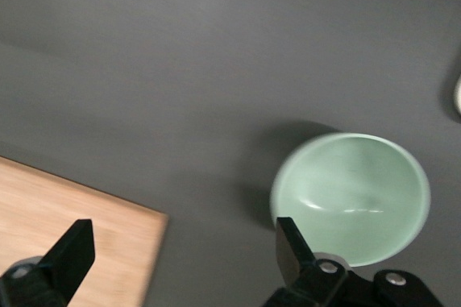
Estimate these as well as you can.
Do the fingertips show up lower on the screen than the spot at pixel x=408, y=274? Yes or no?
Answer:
No.
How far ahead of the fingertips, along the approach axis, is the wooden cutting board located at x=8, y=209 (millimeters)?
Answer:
About 211 millimeters.
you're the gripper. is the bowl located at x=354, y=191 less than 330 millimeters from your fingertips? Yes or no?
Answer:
Yes.
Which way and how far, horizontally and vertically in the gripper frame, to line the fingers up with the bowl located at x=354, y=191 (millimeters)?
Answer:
Right: 166 millimeters; down: 27 millimeters.
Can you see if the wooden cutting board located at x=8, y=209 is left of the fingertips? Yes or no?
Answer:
Yes.
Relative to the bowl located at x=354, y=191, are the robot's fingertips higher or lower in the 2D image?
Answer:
Lower.
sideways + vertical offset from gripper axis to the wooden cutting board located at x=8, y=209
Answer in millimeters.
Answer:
Left: 232 millimeters; down: 67 millimeters.
